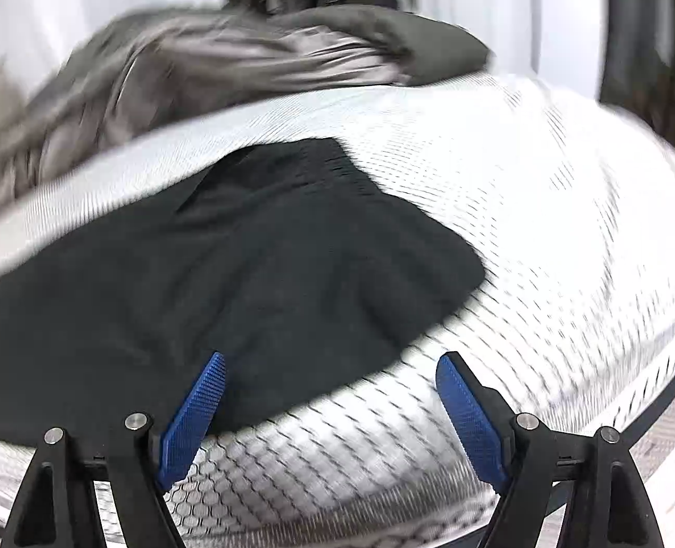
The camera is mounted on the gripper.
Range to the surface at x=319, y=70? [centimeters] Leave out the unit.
59.0
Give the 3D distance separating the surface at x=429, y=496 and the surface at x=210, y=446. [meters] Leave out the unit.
0.097
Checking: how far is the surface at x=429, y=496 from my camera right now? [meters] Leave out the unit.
0.107
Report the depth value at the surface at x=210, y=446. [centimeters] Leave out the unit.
11.9
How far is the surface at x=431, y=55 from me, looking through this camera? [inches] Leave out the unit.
22.1
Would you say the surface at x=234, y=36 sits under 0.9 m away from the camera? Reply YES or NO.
YES
